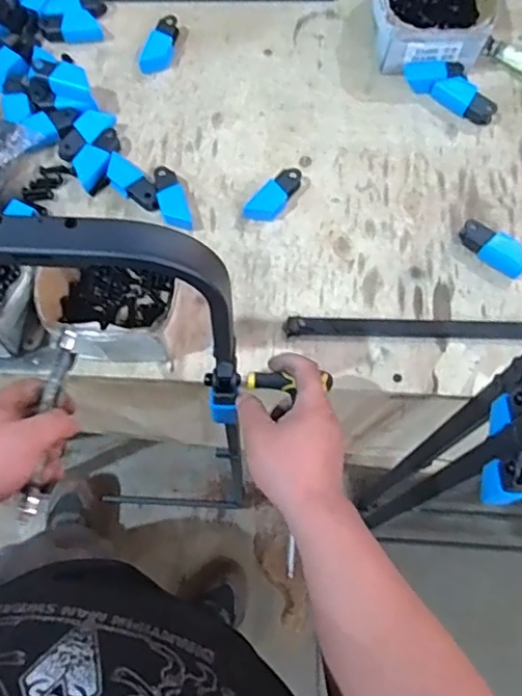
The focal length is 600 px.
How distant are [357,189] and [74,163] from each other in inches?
14.64

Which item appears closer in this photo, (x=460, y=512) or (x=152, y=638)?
(x=152, y=638)

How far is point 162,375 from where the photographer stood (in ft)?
2.304

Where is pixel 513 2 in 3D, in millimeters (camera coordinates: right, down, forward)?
(387, -530, 905)

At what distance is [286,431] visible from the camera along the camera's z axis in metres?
0.504

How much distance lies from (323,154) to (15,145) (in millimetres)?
402

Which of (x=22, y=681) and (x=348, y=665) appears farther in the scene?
(x=348, y=665)

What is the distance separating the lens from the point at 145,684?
0.310m

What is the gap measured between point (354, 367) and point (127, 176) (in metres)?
0.374

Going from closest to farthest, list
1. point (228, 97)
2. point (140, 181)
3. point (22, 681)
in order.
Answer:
point (22, 681) → point (140, 181) → point (228, 97)

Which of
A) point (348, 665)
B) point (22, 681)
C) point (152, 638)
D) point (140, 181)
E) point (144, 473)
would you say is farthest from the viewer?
point (144, 473)

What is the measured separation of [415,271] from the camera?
75.4cm

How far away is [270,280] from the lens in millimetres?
742

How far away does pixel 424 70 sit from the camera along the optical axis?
0.824 m

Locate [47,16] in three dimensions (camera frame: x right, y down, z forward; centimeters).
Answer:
(-30.7, -47.6, 83.0)

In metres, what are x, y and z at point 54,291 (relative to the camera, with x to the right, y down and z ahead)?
(-0.240, -0.066, 0.682)

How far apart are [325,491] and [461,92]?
0.617m

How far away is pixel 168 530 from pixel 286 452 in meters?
0.986

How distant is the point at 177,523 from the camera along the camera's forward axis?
1.395 metres

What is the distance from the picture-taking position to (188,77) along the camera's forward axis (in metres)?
0.831

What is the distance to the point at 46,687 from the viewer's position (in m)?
0.295

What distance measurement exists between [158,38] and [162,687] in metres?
0.800

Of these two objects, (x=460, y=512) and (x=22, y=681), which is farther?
(x=460, y=512)
